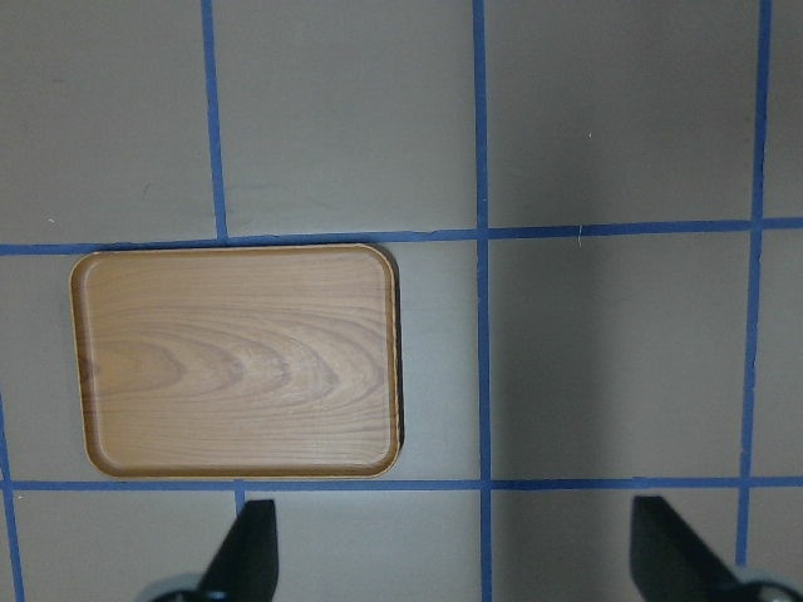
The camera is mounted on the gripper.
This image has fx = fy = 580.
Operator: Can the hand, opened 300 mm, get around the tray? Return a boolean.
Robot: True
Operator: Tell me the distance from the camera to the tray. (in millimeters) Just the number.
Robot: 555
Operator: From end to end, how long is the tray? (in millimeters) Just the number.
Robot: 315
